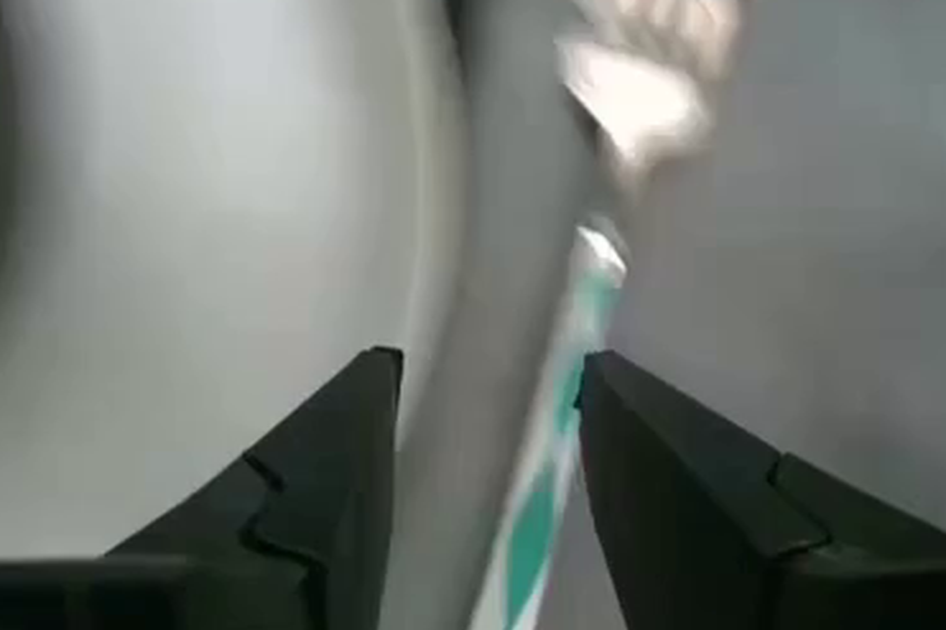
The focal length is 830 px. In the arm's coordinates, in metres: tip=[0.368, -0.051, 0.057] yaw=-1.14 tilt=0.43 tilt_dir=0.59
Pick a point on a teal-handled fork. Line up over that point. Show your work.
Teal-handled fork: pixel (638, 54)
Spot straight below the gripper: (502, 365)
Offset right in the image ≈ 0.027 m
Offset up in the image ≈ 0.062 m
Image right, in the arm's axes = (cos(yaw), sin(yaw)) = (cos(-1.14), sin(-1.14)) = (0.418, -0.909)
Image up, in the arm's axes = (-sin(yaw), cos(yaw)) = (0.909, 0.418)
Move = offset right * image right + offset up * image up = 0.027 * (0.418, -0.909) + 0.062 * (0.909, 0.418) = (0.068, 0.001) m
Goal = tip + move = (0.368, -0.051) + (0.068, 0.001) = (0.436, -0.050) m
Length of the move = sqrt(0.068^2 + 0.001^2) = 0.068 m
Lined up before the move (within 0.02 m)? 0.068 >= 0.02, so no
